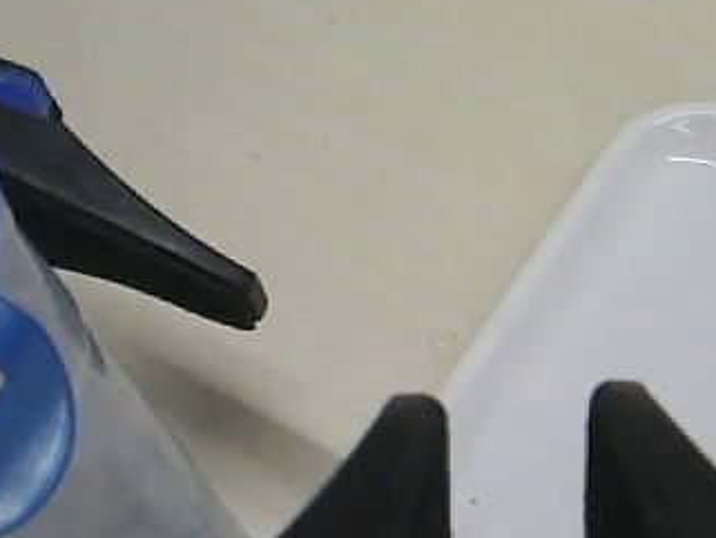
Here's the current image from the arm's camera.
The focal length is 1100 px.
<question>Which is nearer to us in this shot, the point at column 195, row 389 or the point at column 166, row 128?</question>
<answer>Pretty sure it's the point at column 195, row 389.</answer>
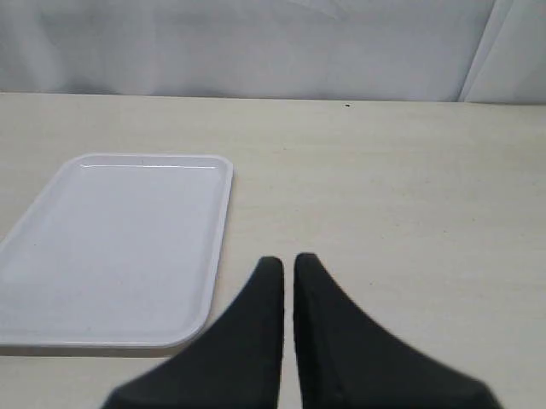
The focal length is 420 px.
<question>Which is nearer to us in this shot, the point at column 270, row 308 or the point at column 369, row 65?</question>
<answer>Pretty sure it's the point at column 270, row 308.</answer>
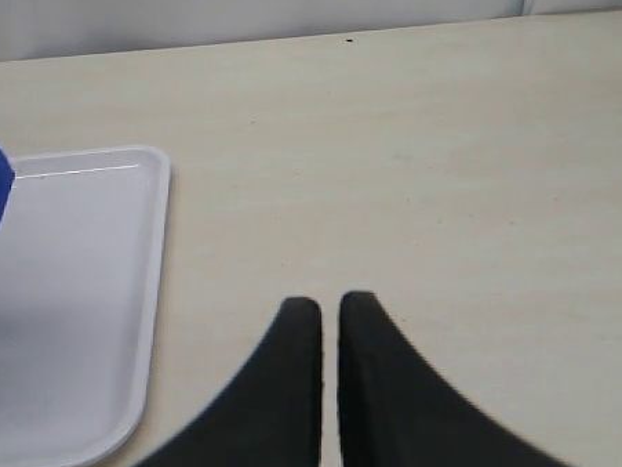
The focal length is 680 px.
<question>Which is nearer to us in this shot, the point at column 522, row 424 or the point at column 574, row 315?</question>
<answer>Pretty sure it's the point at column 522, row 424.</answer>
